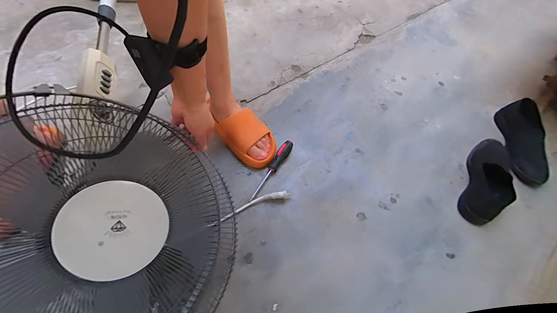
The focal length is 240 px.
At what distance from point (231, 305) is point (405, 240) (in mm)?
394

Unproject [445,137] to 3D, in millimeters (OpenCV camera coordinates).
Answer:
(496, -56, 720)

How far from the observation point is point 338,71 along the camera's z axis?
34.00 inches

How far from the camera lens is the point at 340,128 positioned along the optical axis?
71.8 centimetres

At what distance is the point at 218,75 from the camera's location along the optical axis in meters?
0.535

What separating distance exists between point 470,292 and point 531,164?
1.370 feet

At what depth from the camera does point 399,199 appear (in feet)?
1.983

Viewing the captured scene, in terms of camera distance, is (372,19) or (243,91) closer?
(243,91)

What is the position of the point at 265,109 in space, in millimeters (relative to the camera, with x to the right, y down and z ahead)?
(-38, -139, 725)

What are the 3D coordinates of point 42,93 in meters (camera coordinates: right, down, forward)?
(-0.346, -0.092, 0.355)

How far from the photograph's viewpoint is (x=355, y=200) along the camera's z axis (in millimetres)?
594

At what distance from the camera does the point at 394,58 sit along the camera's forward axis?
0.918 meters

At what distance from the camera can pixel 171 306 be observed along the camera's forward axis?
0.418 m

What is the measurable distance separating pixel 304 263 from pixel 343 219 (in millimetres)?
137

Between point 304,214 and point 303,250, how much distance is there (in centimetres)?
7.8

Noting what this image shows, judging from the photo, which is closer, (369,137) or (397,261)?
(397,261)

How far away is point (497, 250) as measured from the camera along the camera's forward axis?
540mm

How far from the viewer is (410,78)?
0.859 metres

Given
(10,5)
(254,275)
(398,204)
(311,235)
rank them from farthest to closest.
(10,5)
(398,204)
(311,235)
(254,275)

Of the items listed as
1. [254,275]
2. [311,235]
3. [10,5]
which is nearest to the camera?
[254,275]

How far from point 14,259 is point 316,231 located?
490mm

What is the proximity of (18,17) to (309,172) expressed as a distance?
1246 mm

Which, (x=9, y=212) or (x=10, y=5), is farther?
(x=10, y=5)
